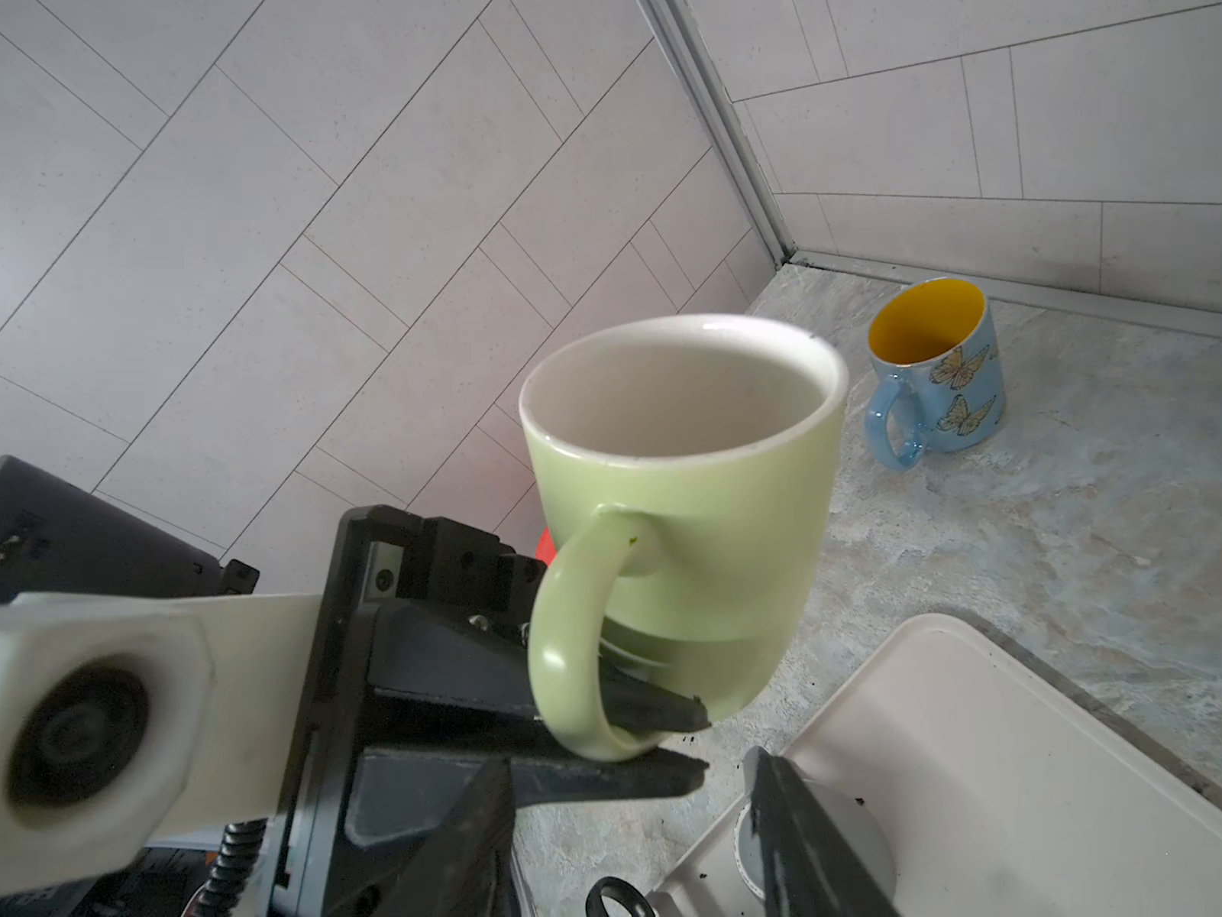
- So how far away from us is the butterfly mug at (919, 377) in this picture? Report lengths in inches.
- The depth is 15.3 inches.
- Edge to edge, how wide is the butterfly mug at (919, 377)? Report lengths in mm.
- Around 87 millimeters, I'd say.
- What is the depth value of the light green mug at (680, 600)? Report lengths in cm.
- It's 11.7 centimeters away.
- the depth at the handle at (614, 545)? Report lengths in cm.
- The depth is 9.8 centimeters.
